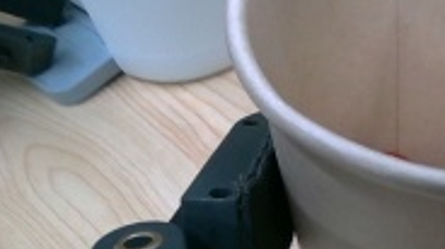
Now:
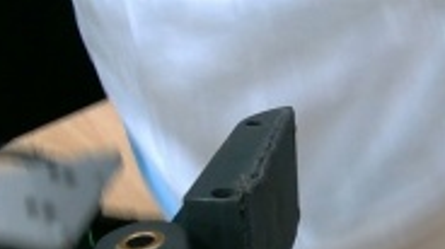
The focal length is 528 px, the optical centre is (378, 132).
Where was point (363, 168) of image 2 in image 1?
out of view
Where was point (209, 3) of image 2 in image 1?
out of view
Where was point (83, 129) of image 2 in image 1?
out of view
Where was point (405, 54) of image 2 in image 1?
out of view
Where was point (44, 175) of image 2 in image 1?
out of view
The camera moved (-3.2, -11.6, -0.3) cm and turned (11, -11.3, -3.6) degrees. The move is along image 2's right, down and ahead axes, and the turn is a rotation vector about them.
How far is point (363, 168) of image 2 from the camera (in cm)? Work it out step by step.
Same point in image 1: out of view, so can't triangulate
Depth by eye ≈ 16.9 cm
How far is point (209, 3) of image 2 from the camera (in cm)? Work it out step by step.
Same point in image 1: out of view, so can't triangulate
Depth by eye ≈ 14.0 cm
